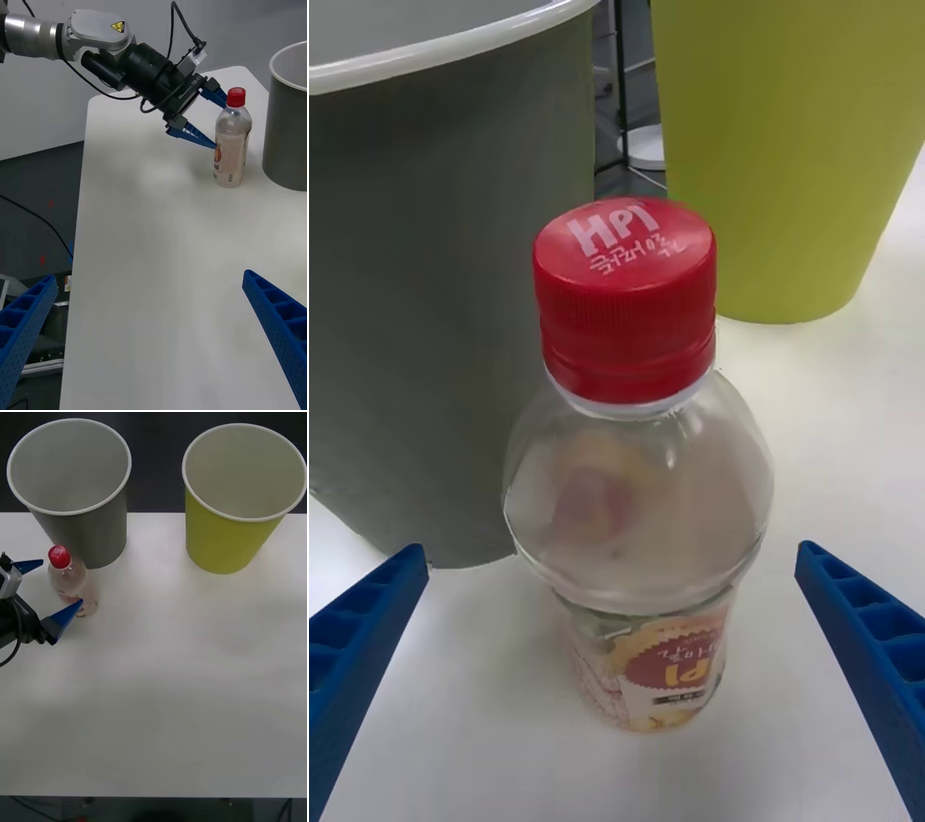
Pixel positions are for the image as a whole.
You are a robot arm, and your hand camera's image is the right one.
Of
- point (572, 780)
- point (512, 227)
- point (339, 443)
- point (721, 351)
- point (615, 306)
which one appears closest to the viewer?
point (615, 306)

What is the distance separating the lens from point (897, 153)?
0.978 ft

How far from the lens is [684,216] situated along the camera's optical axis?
0.08 m

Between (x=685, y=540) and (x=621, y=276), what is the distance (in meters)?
0.06

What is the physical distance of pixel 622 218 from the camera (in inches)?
3.29

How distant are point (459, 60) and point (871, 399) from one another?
0.31 metres

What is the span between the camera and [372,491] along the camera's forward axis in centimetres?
20.9

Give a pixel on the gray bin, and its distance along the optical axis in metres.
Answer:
[437, 320], 0.150 metres

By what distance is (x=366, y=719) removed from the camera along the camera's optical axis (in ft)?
0.74

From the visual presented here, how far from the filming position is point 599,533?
0.10 metres

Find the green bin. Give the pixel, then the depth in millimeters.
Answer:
[783,156], 292 millimeters

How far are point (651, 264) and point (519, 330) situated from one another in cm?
10.7

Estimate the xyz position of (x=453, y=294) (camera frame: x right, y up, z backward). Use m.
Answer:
(-0.047, 0.035, -0.147)

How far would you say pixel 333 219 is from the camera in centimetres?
11.6

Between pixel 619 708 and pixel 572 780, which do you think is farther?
pixel 572 780

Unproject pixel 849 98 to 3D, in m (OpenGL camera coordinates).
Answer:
(0.124, 0.167, -0.264)

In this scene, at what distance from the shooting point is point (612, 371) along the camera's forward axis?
0.268 feet

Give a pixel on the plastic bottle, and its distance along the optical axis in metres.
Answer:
[634,501], 0.098 metres

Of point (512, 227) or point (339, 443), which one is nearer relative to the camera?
point (512, 227)

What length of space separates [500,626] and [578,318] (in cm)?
21.6
